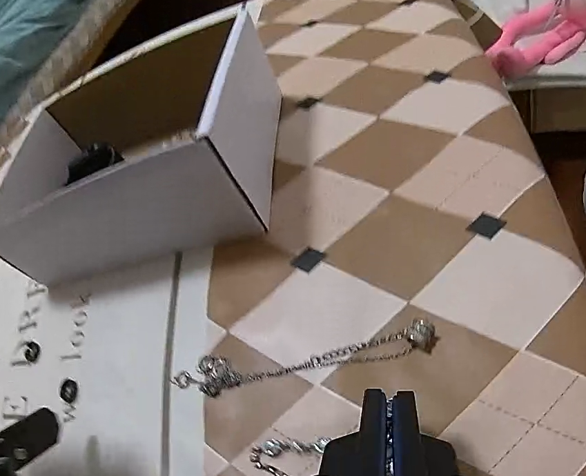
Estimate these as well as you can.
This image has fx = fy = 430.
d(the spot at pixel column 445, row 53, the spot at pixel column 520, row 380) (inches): 8.7
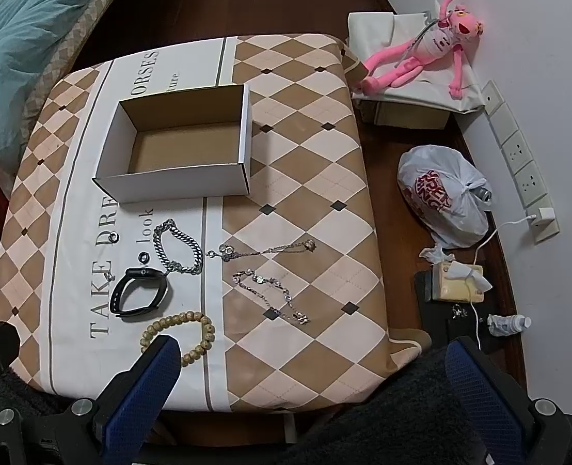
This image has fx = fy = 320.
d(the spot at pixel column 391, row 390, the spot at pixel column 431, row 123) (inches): 31.4
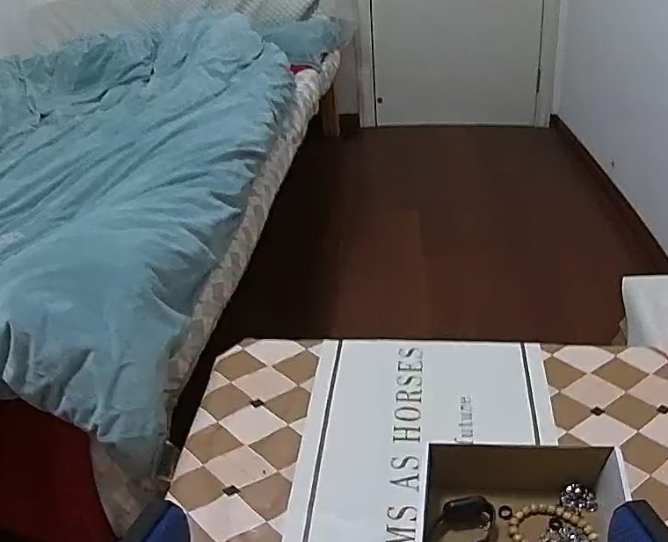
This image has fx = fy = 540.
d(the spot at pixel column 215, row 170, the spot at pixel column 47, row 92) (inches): 53.9
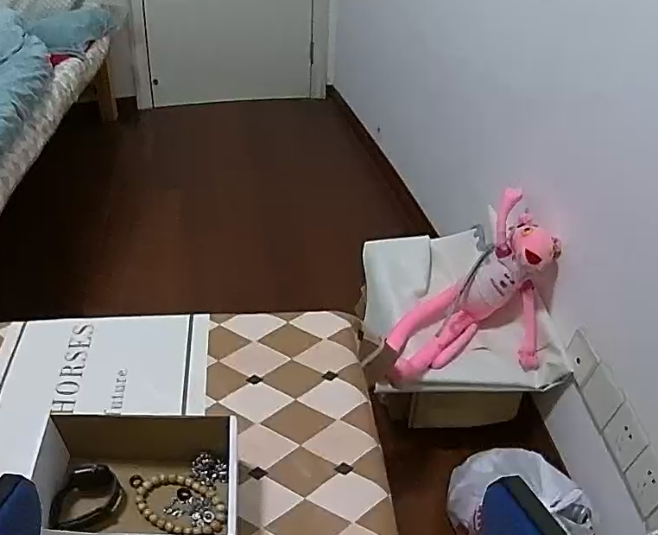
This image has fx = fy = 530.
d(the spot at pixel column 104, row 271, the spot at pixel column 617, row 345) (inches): 50.6
